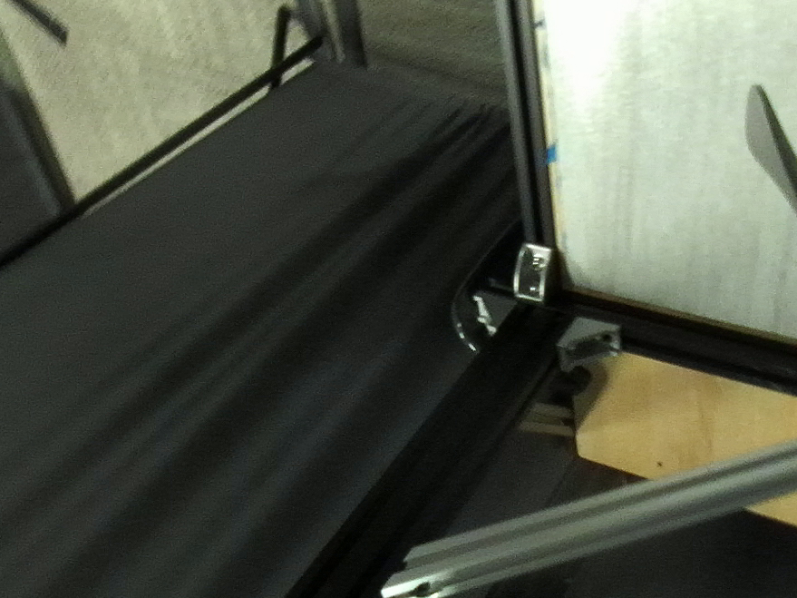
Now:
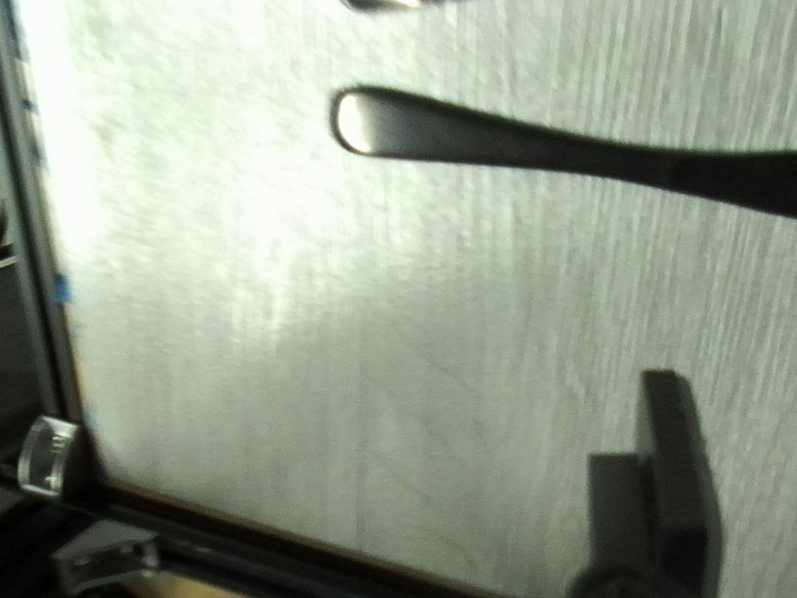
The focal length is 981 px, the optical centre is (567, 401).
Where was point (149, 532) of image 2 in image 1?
[613, 324]
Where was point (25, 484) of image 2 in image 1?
[517, 293]
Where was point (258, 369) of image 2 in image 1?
[707, 205]
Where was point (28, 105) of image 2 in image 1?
[538, 22]
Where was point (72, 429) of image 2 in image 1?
[547, 252]
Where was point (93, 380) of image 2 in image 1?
[569, 216]
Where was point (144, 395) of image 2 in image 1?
[610, 226]
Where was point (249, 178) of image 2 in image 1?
[717, 68]
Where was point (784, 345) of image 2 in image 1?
out of view
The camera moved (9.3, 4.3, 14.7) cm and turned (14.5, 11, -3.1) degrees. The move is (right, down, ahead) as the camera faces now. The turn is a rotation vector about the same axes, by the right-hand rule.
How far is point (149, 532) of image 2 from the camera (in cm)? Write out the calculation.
Match in image 1: (613, 324)
Lens distortion: small
With the camera's turn undone = (613, 324) rotated by (-14.5, -11, 3.1) degrees = (419, 573)
Shift in x = 419 − 149 = 270 px
Pixels from centre = 419 − 567 = -148 px
Depth = (focal length × move right − pixels from centre × move ahead) ÷ shift = (981 × 9.3 − (-148) × 14.7) ÷ 270 = (9123.3 − (-2175.6)) ÷ 270 = 11298.9 ÷ 270 = 41.8 cm
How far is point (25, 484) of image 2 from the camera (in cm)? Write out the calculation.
Match in image 1: (517, 293)
Lens distortion: small
With the camera's turn undone = (517, 293) rotated by (-14.5, -11, 3.1) degrees = (322, 536)
Shift in x = 322 − 25 = 297 px
Pixels from centre = 322 − 567 = -245 px
Depth = (focal length × move right − pixels from centre × move ahead) ÷ shift = (981 × 9.3 − (-245) × 14.7) ÷ 297 = (9123.3 − (-3601.5)) ÷ 297 = 12724.8 ÷ 297 = 42.8 cm
